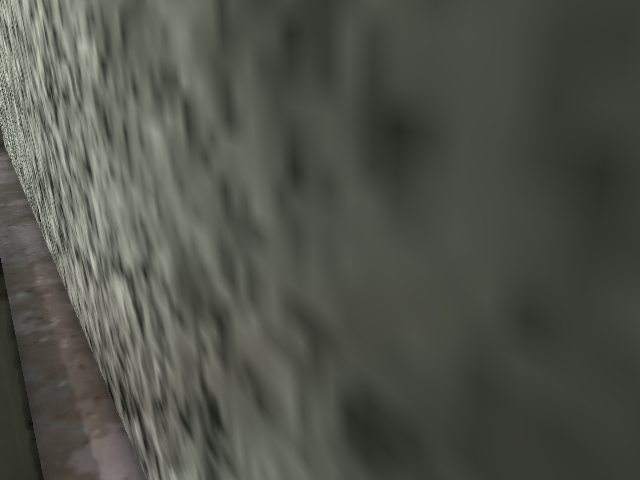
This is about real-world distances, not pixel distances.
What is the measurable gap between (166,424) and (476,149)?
0.42m

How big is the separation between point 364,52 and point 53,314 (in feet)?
3.36

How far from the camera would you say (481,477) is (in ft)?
0.43

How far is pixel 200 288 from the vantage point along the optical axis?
11.88 inches

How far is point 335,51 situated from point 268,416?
0.17 meters

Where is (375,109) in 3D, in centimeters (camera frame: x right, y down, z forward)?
(1.4, -3.2, 13.9)

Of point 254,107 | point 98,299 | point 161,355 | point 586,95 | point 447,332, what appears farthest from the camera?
point 98,299

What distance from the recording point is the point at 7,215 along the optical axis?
157.4cm

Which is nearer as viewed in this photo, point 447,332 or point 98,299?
point 447,332

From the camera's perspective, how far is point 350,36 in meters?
0.14

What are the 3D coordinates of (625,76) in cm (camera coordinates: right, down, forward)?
(4.6, -2.4, 8.5)

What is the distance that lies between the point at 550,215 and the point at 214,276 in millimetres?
200

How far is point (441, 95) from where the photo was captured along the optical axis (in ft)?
0.39

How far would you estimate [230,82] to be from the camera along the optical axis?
8.37 inches

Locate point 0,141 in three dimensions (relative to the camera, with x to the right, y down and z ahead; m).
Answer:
(-1.414, -0.436, 2.506)

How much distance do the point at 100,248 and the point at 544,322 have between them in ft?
1.83

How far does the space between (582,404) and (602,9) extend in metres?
0.07

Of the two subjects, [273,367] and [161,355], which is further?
[161,355]

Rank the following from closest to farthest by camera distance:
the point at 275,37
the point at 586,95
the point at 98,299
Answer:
the point at 586,95 → the point at 275,37 → the point at 98,299

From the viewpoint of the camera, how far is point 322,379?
7.68 inches

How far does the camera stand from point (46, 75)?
697 millimetres

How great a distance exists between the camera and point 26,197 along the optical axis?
1741mm

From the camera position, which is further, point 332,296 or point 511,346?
point 332,296
